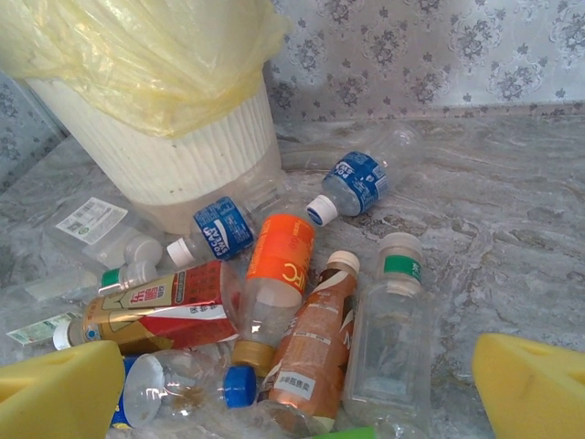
Input: A vertical line sweeps across the photo from right to left. Which does it reach last, the orange-labelled bottle located at (279, 269) or the white label located at (92, 220)?
Output: the white label
Input: After a horizontal flip of the picture, which one should I tell a viewer is the rightmost, the white label located at (92, 220) or the orange-labelled bottle located at (279, 269)?
Output: the white label
